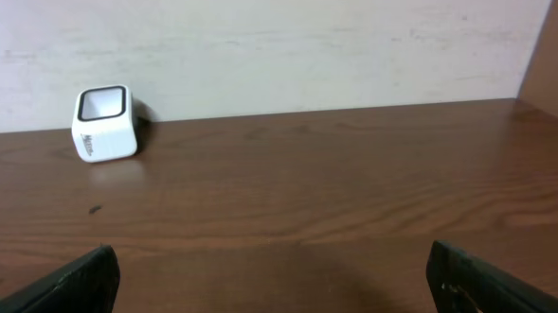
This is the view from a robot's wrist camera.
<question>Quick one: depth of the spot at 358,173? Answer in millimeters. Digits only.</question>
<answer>422</answer>
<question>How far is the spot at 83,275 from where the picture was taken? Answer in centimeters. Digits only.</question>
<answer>7.6</answer>
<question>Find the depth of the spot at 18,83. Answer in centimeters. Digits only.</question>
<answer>53.9</answer>
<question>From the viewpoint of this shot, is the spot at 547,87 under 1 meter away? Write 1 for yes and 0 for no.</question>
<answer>1</answer>
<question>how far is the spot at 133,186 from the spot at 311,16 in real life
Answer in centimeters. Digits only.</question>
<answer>39.5</answer>
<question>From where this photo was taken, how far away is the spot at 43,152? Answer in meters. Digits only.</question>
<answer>0.504</answer>
